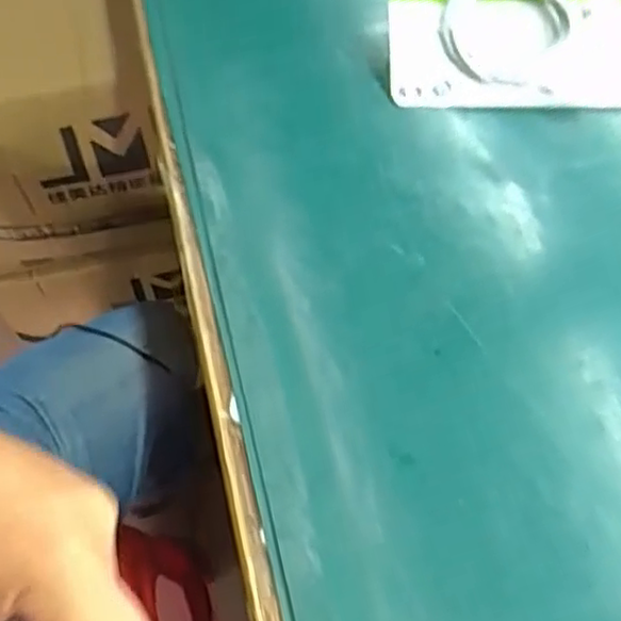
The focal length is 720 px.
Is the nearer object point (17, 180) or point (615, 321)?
point (615, 321)

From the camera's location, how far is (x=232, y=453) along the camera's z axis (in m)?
0.355

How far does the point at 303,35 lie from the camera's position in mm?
519

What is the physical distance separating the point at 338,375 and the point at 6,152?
48.6cm

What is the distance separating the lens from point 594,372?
38.2 centimetres

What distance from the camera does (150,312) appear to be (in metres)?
0.723

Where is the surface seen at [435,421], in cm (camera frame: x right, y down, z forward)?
(6.3, 5.6, 36.5)

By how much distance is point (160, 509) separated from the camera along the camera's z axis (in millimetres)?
1049

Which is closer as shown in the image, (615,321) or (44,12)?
(615,321)

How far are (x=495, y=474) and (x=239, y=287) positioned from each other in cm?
16.7

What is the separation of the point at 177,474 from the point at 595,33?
694 millimetres

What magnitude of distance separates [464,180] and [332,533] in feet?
0.754

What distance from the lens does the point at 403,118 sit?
1.527 feet

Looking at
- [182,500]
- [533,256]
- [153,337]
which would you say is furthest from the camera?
[182,500]

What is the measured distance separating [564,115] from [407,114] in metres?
0.103

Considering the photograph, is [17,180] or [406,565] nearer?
[406,565]

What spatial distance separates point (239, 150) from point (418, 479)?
0.224 m

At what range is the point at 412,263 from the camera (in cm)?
41.4

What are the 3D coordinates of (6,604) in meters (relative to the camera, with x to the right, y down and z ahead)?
(-0.098, 0.095, 0.232)

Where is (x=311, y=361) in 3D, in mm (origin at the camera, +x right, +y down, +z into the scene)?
(0, 27, 379)

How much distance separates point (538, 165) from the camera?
45.1 cm

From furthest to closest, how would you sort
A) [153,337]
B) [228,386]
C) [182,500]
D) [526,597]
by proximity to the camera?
[182,500], [153,337], [228,386], [526,597]

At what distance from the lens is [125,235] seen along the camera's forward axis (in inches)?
33.71
